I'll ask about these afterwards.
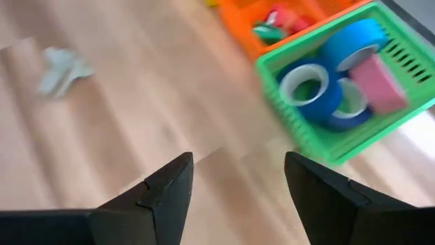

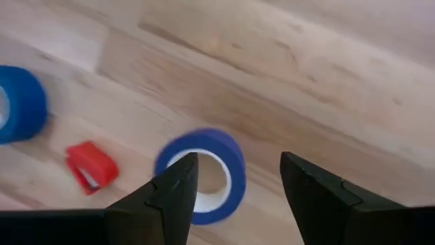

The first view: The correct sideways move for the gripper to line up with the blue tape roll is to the right.
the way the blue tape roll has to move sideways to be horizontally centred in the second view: right.
